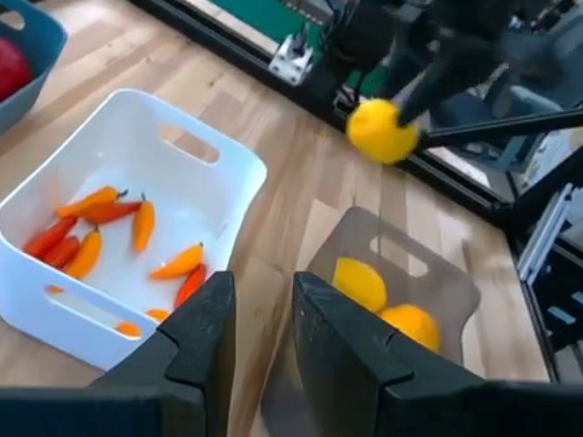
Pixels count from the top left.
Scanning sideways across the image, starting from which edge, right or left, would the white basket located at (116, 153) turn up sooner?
left
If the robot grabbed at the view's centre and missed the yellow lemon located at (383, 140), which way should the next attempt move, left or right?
right
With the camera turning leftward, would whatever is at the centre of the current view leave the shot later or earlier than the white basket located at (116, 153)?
earlier
